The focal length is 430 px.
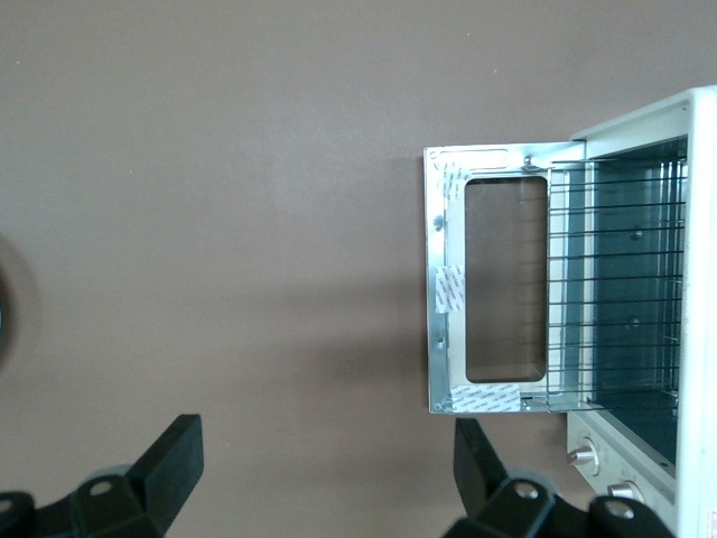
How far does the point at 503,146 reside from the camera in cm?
43.9

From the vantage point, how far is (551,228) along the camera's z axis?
45.5 cm

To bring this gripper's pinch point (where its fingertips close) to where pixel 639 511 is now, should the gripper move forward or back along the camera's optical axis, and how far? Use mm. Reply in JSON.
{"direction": "back", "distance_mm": 68}

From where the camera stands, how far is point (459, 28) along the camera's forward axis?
0.47 m

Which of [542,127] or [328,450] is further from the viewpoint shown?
[328,450]

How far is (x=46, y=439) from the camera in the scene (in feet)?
1.70

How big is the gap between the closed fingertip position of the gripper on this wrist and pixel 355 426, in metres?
0.39

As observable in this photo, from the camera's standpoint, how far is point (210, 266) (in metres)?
0.49

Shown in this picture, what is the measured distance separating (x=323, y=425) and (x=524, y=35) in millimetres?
499

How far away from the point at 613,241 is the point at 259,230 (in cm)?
38.2

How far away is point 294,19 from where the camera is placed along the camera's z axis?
1.514ft

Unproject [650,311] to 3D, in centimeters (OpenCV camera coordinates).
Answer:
(31.0, 4.5, 46.3)

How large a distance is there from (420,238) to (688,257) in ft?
0.84

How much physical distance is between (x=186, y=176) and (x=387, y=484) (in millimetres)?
436

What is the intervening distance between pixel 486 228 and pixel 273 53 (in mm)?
304

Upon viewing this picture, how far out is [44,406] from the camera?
1.678ft

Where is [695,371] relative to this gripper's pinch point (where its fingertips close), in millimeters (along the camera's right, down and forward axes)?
(240, 17, 142)

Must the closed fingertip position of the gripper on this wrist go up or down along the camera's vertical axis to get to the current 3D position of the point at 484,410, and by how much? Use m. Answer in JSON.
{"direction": "down", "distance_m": 0.103}

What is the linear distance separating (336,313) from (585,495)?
1.274ft

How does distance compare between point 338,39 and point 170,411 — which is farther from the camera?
point 170,411

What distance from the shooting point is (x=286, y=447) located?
0.52 m

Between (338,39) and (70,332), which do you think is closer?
(338,39)

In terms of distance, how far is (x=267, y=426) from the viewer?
1.698ft

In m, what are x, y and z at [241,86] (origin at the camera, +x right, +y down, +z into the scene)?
(-0.133, -0.200, 0.469)

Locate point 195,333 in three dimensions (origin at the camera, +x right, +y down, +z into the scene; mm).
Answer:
(-196, 74, 502)
